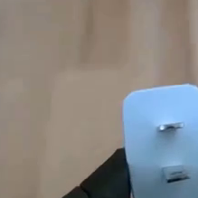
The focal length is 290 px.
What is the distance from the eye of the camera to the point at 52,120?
186mm

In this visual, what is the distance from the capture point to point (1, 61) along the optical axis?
207 millimetres

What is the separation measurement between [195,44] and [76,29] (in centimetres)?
8.4

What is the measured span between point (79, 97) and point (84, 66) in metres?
0.02

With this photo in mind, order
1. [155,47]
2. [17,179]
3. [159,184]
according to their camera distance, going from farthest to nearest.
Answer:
[155,47] > [17,179] > [159,184]

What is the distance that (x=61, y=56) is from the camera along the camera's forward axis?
0.20 metres

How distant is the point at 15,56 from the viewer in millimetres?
208

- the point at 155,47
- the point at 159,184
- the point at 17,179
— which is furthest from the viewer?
the point at 155,47

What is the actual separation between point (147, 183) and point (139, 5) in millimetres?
162

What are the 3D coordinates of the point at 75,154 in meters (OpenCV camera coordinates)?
(-0.013, 0.033, 0.176)

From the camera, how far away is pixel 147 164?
0.09m

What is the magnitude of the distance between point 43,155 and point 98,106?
4.4cm

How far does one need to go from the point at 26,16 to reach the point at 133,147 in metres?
0.16

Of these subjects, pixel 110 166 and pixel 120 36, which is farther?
pixel 120 36

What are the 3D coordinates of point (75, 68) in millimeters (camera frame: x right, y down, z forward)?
(-15, -20, 199)

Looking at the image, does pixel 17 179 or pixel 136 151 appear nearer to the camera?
pixel 136 151

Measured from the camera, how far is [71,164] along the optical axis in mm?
174

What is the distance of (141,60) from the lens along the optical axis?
19.7cm

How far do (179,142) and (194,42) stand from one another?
0.13m

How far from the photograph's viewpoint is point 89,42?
0.21m

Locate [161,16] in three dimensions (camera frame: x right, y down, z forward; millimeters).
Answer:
(45, -59, 209)

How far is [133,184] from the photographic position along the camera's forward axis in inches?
3.32
